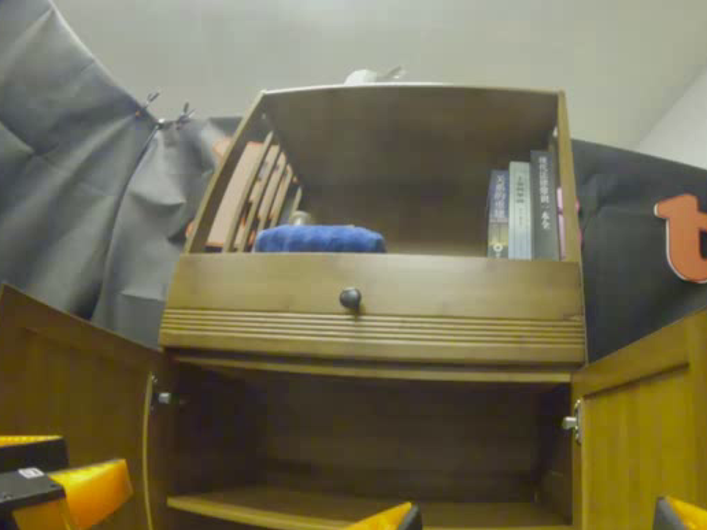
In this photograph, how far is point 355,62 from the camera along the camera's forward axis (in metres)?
2.068

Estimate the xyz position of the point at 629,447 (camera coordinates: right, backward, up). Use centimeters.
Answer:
(21.8, -27.7, -17.2)

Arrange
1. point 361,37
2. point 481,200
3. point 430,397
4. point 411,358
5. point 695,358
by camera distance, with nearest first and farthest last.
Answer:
1. point 695,358
2. point 411,358
3. point 430,397
4. point 481,200
5. point 361,37

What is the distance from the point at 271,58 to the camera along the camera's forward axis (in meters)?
2.063

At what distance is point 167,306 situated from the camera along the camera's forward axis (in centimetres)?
54.8

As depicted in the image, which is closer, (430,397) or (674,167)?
(430,397)

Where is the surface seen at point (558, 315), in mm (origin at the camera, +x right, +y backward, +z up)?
(237, -466, -66)

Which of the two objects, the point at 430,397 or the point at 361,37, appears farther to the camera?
the point at 361,37

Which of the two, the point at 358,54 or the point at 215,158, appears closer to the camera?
the point at 215,158

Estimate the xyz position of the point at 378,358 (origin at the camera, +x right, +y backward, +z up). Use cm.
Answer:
(2.6, -47.7, -11.6)

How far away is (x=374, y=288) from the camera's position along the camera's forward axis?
1.689 feet

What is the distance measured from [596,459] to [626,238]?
0.774 metres

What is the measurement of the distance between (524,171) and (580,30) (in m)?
1.692

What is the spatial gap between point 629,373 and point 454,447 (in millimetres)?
530

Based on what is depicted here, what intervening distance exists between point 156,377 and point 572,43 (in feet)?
7.548

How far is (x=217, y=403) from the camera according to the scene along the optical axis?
66.8 centimetres

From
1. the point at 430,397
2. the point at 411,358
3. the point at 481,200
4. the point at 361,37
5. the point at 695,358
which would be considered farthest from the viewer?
the point at 361,37

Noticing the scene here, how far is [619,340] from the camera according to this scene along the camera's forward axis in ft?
2.660

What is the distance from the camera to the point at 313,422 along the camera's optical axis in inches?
31.48

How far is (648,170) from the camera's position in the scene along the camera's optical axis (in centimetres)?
99.5

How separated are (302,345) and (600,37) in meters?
2.221

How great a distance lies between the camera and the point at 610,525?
0.919 ft

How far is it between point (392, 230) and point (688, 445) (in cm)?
83.7
